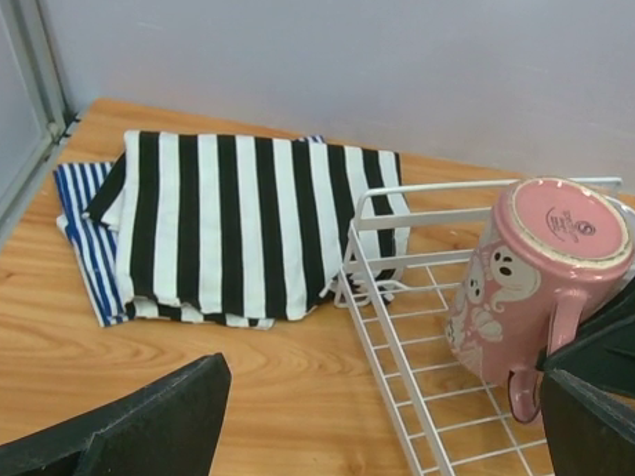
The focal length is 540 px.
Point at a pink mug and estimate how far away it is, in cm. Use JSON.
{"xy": [552, 255], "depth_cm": 29.5}
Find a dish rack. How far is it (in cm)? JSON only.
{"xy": [479, 464], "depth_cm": 43.6}
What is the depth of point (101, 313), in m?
0.438
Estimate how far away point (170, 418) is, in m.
0.112
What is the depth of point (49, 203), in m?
0.505
